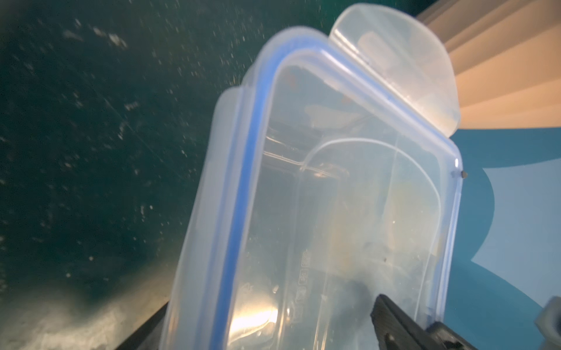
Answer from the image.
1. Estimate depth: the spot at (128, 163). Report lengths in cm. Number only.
9.8
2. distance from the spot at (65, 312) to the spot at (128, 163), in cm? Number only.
6.9
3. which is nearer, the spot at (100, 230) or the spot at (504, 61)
spot at (100, 230)
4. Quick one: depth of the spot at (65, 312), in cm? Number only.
8.8
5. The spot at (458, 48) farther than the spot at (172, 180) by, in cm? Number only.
11.3
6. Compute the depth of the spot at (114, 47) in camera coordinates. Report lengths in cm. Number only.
9.0
